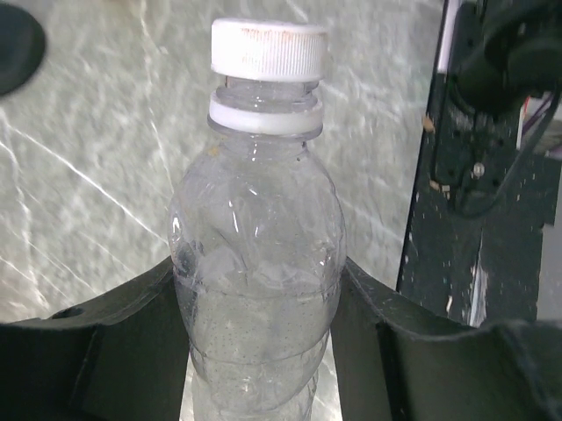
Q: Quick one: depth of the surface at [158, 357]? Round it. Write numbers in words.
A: Four inches
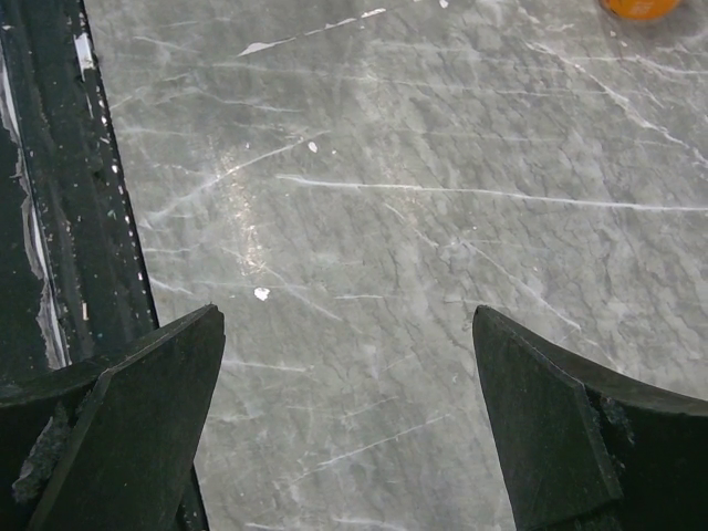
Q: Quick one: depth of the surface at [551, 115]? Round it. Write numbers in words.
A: Twelve inches
